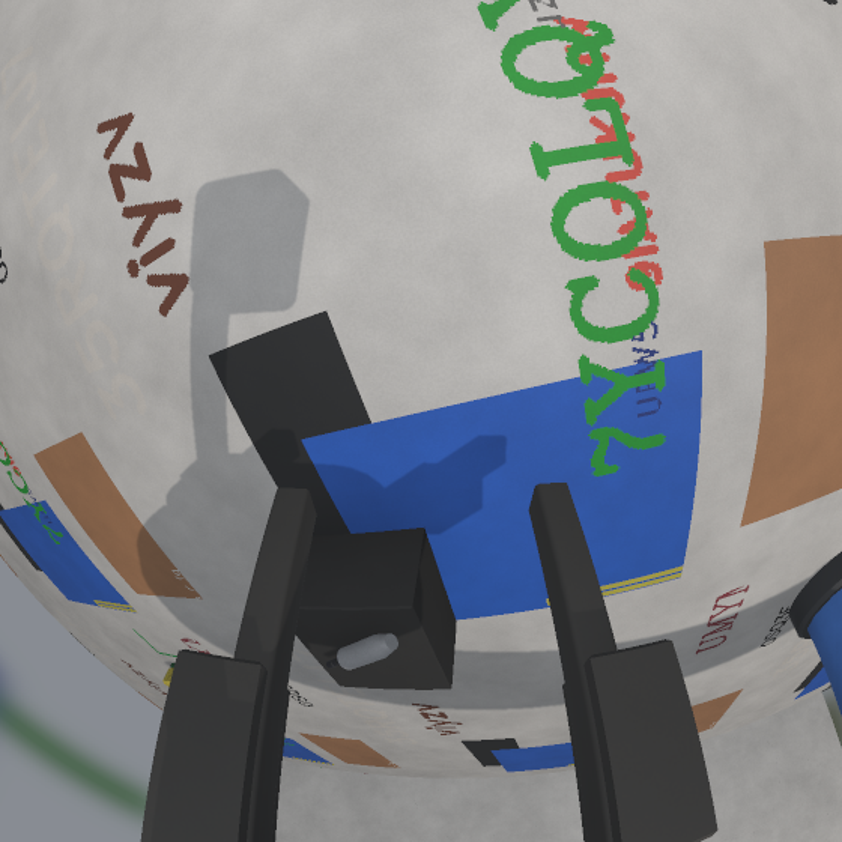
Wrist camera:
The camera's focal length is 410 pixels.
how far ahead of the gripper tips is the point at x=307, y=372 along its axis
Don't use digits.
four centimetres

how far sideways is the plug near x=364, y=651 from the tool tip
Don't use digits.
left by two centimetres

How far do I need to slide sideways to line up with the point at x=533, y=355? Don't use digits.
right by four centimetres

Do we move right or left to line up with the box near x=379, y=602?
left

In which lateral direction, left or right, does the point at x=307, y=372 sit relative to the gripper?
left

